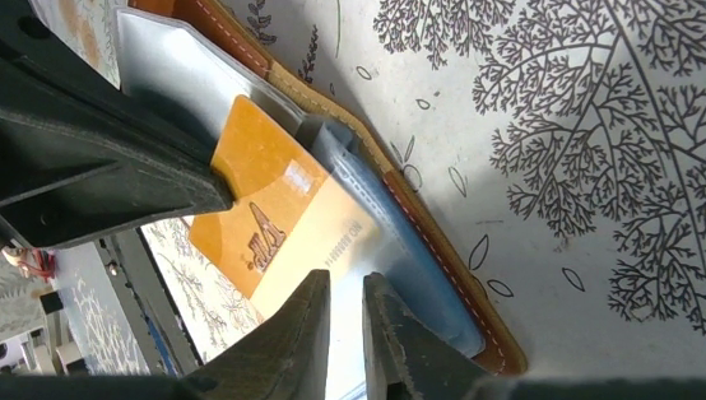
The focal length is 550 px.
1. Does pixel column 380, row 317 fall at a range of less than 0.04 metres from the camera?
No.
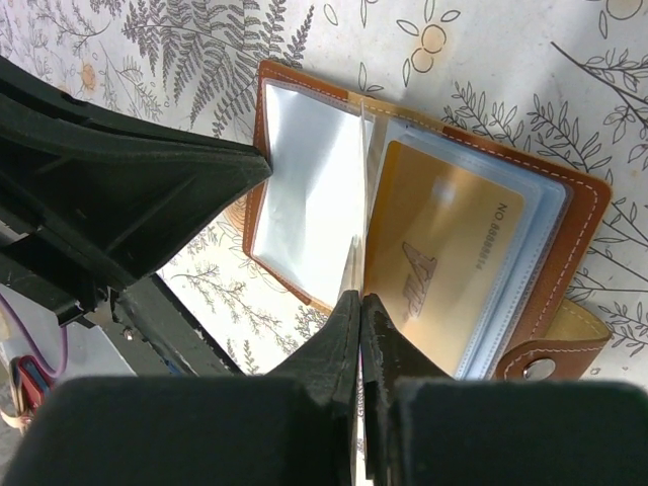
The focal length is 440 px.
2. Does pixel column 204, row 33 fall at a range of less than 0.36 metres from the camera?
Yes.
